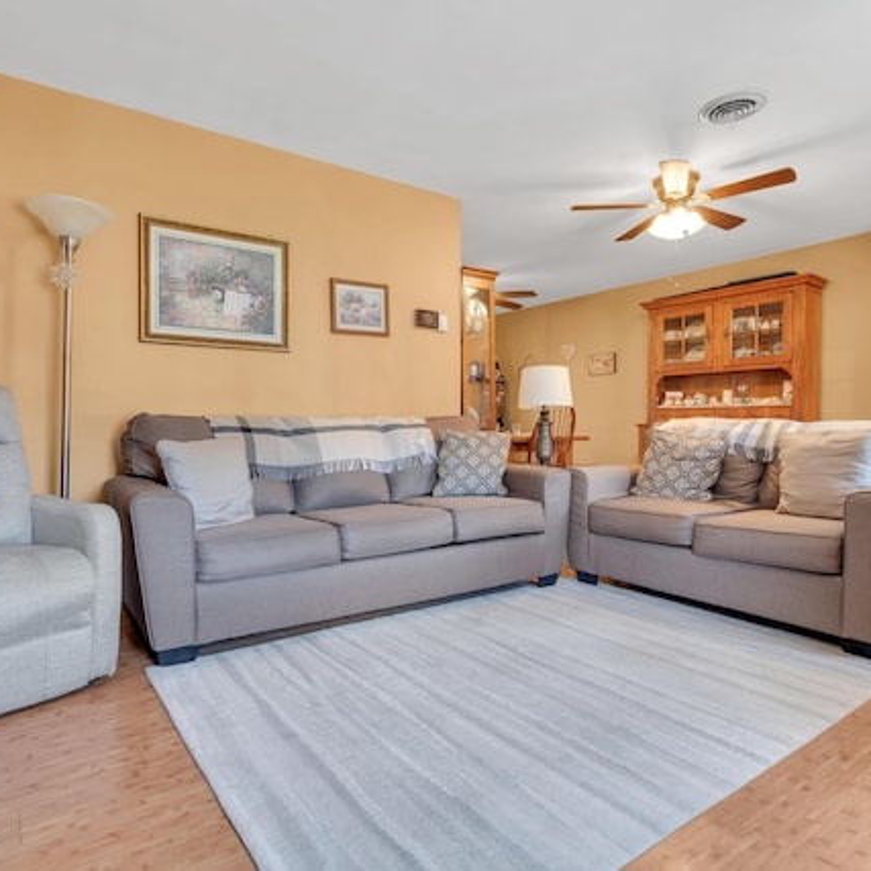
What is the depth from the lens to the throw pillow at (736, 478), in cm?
330.9
